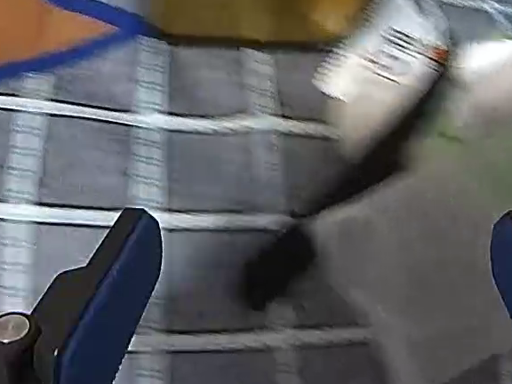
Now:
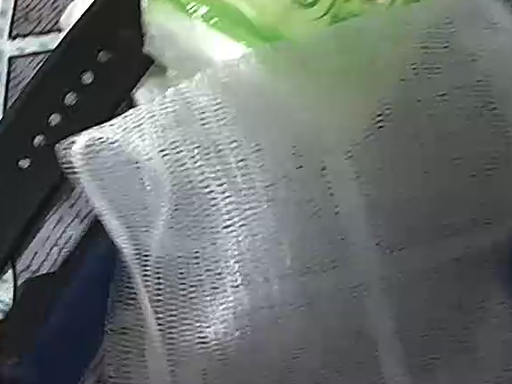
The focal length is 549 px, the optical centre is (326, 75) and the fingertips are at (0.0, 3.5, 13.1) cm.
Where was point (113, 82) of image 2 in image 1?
[379, 177]
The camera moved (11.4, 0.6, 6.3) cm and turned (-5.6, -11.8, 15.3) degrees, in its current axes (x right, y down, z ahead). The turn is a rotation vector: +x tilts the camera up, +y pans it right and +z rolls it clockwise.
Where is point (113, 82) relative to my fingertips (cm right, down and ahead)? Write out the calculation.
Same point in image 1: (379, 177)
Lens distortion: noticeable, but triangulation still works here
Without the rotation = (379, 177) rotated by (5.6, 11.8, -15.3) degrees = (514, 93)
Parallax in x = 514 - 113 = 401 px
Pixels from centre = 514 - 326 = 188 px
Depth = (focal length * move right - pixels from centre * move ahead) / parallax = (549 * 11.4 - 188 * 6.3) / 401 = (6258.6 - 1184.4) / 401 = 5074.2 / 401 = 12.7 cm
Right of the camera ~ -5.2 cm
Down from the camera ~ 0.2 cm
Offset = (right, down, depth) - fingertips = (-5.2, 0.2, 12.7) - (0.0, 3.5, 13.1) = (-5.2, -3.3, -0.4) cm
Is that point where the fingertips would close? no
